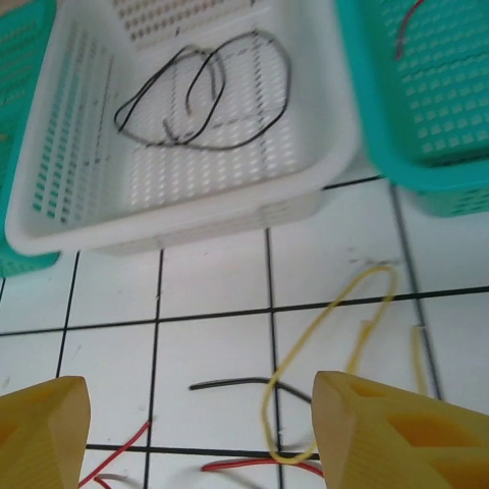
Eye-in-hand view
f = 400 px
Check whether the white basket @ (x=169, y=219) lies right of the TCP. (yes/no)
No
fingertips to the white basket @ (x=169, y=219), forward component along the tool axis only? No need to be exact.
0.17 m
